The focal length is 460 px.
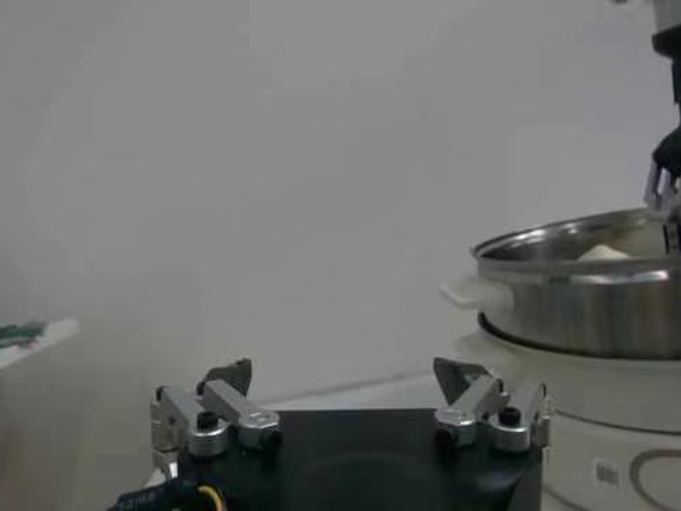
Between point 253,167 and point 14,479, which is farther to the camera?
point 14,479

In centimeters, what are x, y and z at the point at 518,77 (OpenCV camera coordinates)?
(26.5, -26.7, 69.4)

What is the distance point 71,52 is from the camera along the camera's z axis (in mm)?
675

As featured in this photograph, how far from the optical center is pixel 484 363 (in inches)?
16.66

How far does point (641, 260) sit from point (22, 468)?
94.6 cm

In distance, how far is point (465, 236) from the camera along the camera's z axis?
721mm

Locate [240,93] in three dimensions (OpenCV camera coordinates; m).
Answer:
(-0.153, -0.246, 0.688)

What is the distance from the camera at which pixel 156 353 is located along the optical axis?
734 mm

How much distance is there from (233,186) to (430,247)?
322 mm

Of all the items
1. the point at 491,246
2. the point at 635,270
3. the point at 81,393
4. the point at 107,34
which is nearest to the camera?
the point at 635,270

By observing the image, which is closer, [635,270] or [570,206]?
[635,270]

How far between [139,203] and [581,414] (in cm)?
64.4

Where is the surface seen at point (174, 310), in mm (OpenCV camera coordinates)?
(-270, 88, 725)

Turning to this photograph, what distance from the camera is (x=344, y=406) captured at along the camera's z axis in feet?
2.217

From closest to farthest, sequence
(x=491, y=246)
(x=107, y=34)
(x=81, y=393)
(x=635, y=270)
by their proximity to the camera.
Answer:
(x=635, y=270) < (x=491, y=246) < (x=107, y=34) < (x=81, y=393)

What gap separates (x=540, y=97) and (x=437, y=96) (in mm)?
154

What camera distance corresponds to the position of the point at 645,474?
0.336 meters

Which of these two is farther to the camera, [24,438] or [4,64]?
[24,438]

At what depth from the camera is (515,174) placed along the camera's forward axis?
27.96 inches

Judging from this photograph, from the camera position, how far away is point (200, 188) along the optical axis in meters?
0.703

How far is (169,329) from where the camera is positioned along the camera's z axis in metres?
0.729

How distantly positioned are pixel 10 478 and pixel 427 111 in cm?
93.1

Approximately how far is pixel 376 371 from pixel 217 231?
341 millimetres
